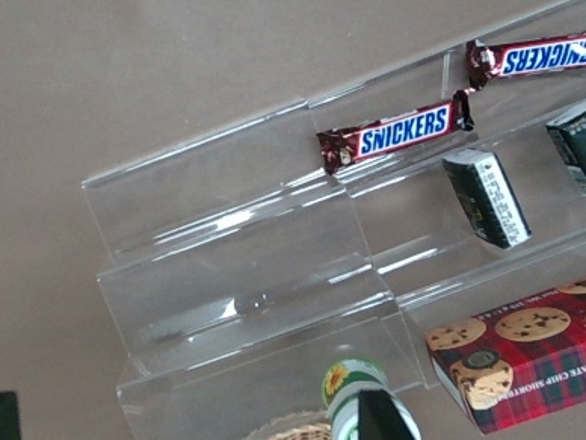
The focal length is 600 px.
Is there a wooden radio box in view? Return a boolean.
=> false
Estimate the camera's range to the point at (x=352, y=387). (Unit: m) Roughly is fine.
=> 0.38 m
